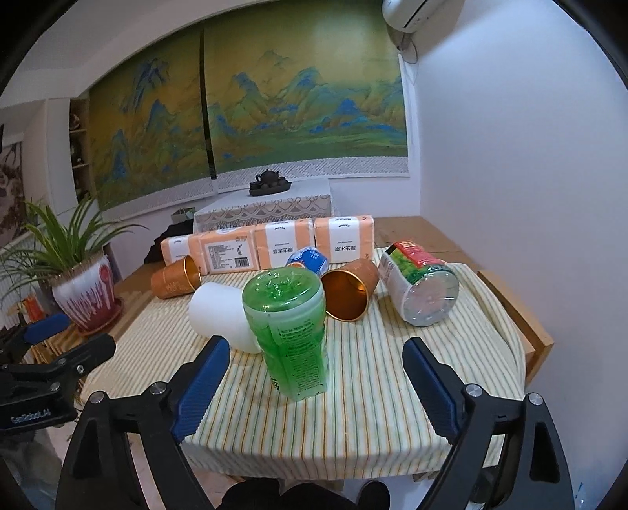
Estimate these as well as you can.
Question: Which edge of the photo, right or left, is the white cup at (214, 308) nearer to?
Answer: left

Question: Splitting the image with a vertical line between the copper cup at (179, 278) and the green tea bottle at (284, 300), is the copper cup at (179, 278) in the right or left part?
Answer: left

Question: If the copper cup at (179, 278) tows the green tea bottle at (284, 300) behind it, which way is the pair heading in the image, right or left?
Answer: left

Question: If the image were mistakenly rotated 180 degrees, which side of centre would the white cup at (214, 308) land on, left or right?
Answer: right

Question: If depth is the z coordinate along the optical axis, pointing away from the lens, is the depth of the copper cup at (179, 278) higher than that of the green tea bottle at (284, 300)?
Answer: yes

